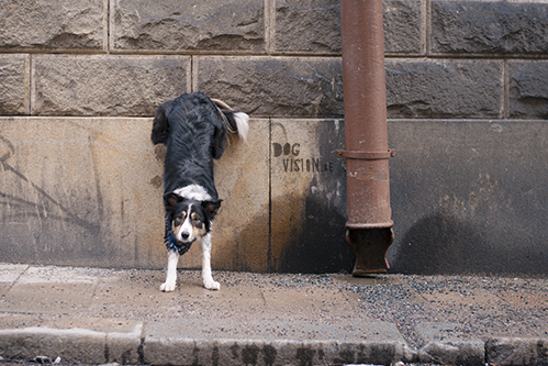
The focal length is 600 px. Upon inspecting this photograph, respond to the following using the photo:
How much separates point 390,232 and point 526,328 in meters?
1.38

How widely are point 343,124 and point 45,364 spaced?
3.28 metres

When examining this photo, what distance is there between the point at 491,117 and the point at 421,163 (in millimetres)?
821

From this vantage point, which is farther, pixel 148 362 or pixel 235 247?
pixel 235 247

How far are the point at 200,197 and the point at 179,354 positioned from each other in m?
1.48

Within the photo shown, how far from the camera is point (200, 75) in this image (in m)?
5.55

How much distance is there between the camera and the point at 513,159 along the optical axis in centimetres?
570

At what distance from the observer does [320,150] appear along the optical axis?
5629mm

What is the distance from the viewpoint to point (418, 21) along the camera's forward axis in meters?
5.61

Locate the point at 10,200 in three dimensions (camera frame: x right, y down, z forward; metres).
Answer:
(-2.43, 0.16, 5.51)

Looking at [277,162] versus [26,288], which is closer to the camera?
[26,288]

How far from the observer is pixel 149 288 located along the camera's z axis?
4.98 meters

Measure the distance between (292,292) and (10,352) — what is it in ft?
7.17

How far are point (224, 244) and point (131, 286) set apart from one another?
100cm

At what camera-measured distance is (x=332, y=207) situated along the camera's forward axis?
222 inches

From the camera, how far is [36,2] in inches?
213

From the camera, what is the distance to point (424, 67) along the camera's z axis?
5617 millimetres

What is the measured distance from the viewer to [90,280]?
510 centimetres

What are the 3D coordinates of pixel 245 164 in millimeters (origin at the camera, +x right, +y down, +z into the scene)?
(-268, -177, 5607)

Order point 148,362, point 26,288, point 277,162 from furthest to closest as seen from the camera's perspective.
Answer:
point 277,162 → point 26,288 → point 148,362

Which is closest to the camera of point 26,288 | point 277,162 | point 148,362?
point 148,362

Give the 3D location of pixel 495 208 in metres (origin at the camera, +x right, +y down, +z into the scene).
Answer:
(2.11, 0.24, 5.71)

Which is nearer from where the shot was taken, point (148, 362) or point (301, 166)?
point (148, 362)
